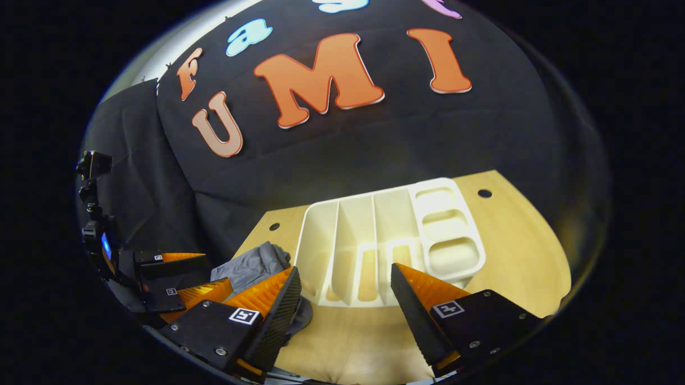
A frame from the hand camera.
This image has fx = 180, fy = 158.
From where the picture was taken, pixel (214, 222) is about 0.966 m away.
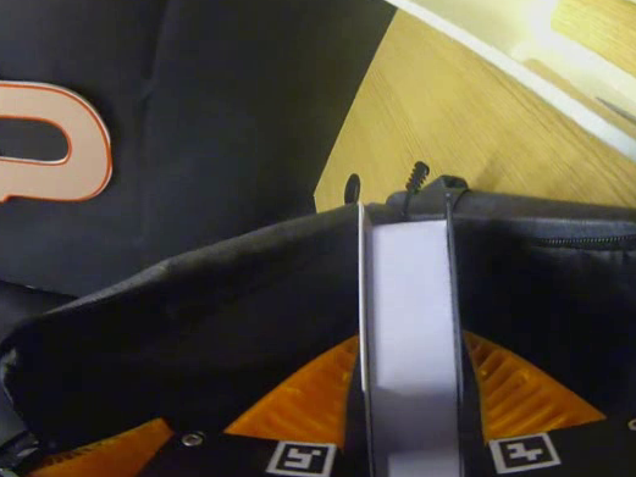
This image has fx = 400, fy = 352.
From where the picture was taken, the white-edged book at (409, 361) is about 0.119 m away.
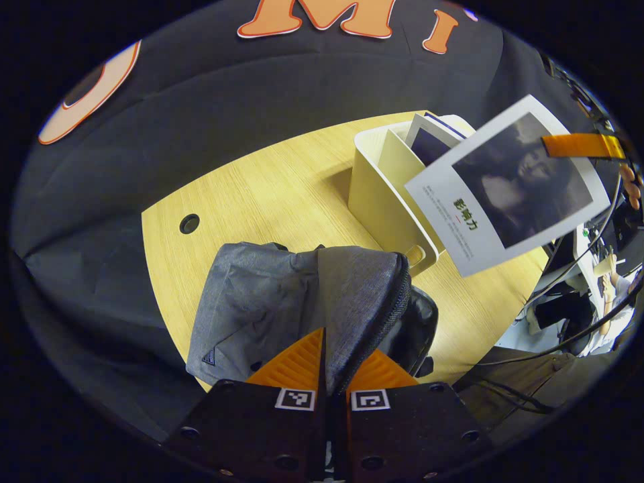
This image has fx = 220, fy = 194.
From where the picture was taken, the cream bookshelf at (381, 201) is about 0.325 m away.
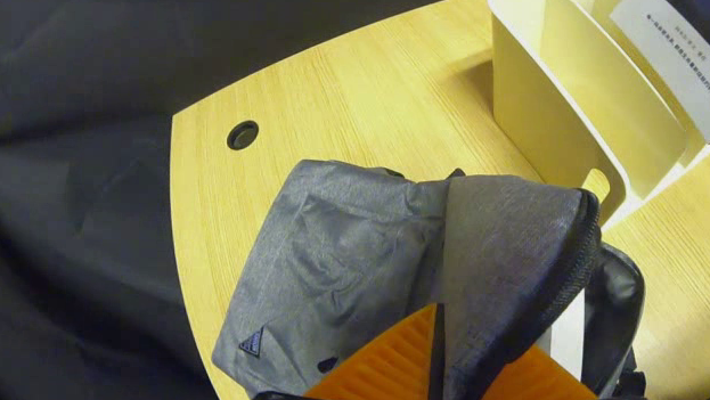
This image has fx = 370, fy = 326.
From where the picture was taken, the bag at (358, 260) is about 0.353 m away.
